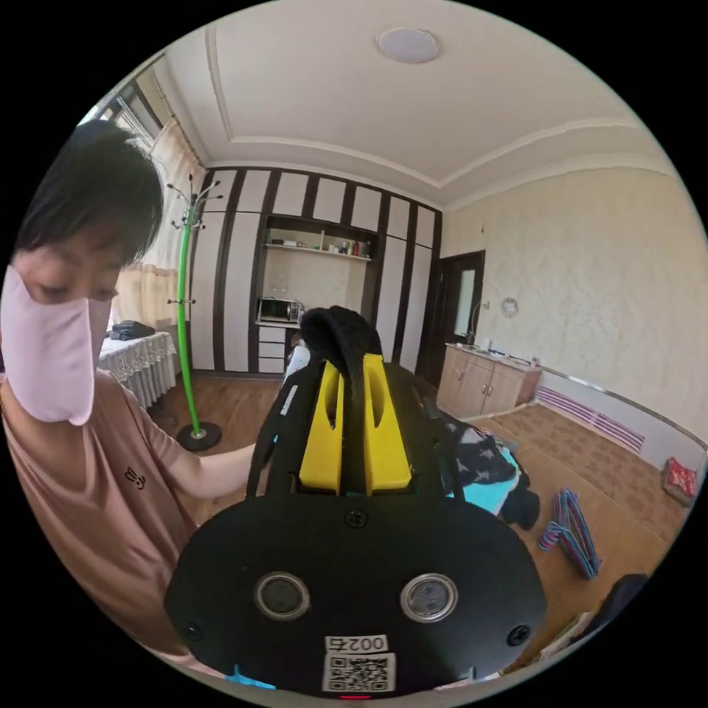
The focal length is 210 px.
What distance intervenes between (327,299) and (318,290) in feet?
0.78

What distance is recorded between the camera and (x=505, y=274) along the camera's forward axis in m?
2.38

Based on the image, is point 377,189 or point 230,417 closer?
point 230,417

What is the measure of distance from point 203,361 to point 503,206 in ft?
18.23

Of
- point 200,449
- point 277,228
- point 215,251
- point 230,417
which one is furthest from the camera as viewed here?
point 277,228

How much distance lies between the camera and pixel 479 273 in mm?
2860

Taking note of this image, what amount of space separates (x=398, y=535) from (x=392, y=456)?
2.8 cm

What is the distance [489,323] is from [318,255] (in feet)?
10.24

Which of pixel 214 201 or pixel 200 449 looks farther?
pixel 214 201

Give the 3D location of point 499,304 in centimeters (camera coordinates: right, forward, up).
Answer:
(207.2, 252.2, 76.6)

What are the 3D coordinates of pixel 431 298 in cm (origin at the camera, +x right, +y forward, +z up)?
(148.1, 383.1, 116.1)

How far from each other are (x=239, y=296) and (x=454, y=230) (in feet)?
13.38

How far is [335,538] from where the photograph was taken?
0.04 m

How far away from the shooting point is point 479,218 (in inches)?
106.53

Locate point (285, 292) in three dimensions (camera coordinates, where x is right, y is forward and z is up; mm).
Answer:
(-1279, 3488, 1164)

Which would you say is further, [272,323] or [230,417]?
[272,323]

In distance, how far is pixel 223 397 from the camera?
2611 millimetres

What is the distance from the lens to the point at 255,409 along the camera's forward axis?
2.48m

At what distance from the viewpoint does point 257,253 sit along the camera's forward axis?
2841mm

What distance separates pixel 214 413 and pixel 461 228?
4954mm

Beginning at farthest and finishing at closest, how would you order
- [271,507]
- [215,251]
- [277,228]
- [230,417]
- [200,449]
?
[277,228], [215,251], [230,417], [200,449], [271,507]

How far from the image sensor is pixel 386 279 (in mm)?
3552

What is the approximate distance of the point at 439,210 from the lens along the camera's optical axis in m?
3.47
